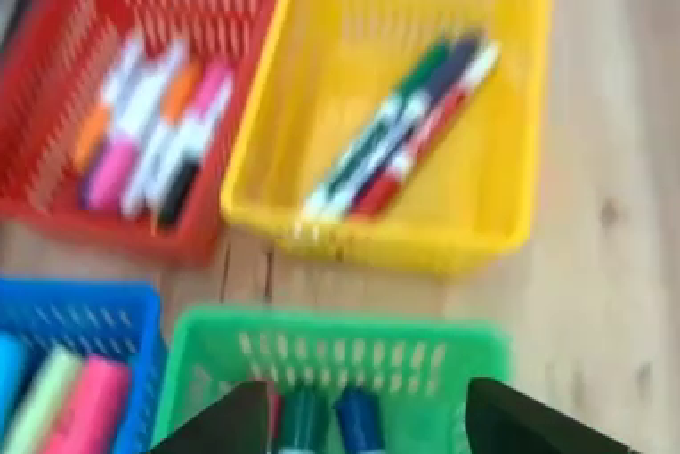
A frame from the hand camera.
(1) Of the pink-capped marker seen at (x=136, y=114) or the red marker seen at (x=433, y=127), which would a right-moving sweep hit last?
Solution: The red marker.
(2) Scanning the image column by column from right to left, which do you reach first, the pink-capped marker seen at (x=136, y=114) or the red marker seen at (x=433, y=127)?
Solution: The red marker.
